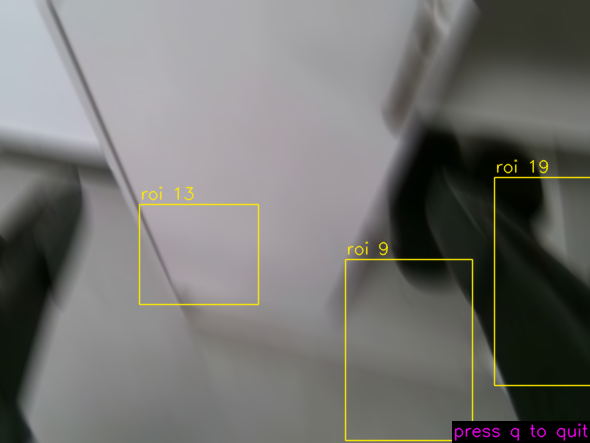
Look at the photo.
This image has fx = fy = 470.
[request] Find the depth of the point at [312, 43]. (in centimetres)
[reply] 30
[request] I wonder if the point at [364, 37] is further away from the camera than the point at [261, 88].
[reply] No.
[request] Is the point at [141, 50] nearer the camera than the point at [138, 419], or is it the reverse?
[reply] point at [141, 50]
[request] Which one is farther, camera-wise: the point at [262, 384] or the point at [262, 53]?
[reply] point at [262, 384]
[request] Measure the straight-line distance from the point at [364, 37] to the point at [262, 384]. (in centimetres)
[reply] 75
